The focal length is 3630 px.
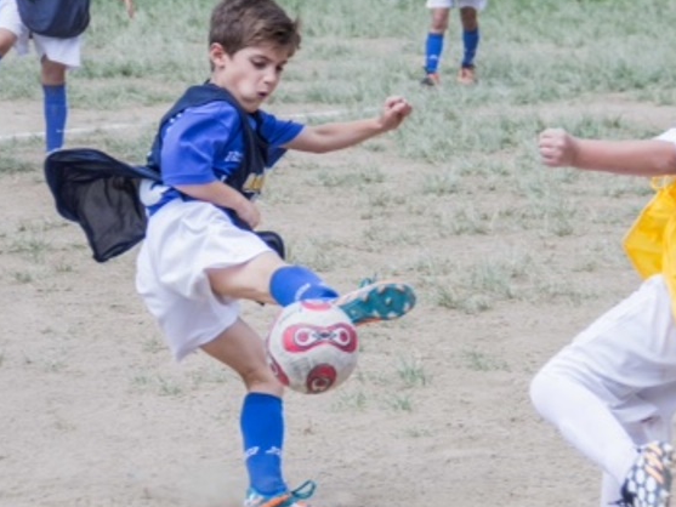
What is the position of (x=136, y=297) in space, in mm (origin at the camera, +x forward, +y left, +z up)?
(14630, 810, -178)

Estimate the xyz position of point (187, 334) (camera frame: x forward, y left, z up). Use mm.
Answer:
(9685, 401, -215)

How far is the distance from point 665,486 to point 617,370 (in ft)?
2.52

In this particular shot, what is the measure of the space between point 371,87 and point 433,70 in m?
1.20

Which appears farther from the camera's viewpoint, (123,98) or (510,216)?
(123,98)

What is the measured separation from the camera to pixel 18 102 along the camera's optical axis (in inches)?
938

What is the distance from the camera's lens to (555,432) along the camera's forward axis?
37.0ft

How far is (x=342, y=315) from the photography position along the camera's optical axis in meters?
8.59

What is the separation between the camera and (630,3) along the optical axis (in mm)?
33508

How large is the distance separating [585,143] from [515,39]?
21505mm

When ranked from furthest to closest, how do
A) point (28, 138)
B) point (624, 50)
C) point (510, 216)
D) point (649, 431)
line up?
1. point (624, 50)
2. point (28, 138)
3. point (510, 216)
4. point (649, 431)

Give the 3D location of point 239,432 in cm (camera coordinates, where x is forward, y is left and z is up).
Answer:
(1137, 31, -56)

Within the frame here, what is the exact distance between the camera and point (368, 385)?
1229 centimetres

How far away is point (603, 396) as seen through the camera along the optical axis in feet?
26.9

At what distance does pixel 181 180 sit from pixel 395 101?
3.02ft

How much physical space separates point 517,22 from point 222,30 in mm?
21361

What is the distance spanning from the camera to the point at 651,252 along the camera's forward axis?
845cm

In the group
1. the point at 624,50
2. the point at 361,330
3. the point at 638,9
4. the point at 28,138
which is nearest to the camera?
the point at 361,330

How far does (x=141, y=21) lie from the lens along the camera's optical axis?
30.0 m

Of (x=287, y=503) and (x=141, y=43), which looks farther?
(x=141, y=43)

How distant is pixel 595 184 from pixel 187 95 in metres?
9.39

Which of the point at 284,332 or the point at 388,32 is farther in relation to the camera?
the point at 388,32

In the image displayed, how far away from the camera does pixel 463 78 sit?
2507 centimetres
